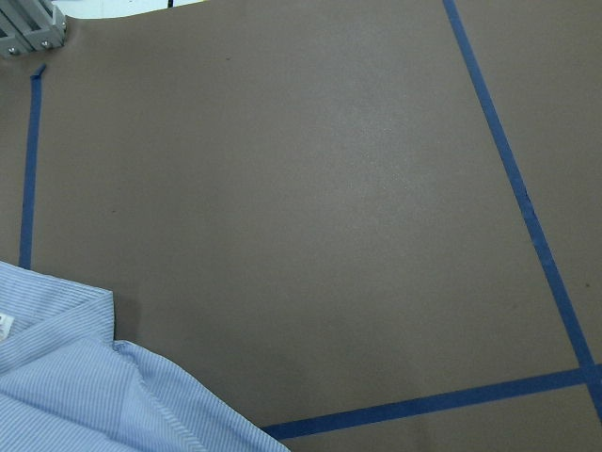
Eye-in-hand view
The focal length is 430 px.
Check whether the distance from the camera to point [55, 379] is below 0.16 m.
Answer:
nope
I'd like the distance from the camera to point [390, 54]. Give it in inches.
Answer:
15.5 in
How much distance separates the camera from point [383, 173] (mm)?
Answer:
352 mm
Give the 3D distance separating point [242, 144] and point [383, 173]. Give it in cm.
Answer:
12.2 cm
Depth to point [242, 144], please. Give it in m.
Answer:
0.373 m
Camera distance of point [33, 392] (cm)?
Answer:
30.7 cm
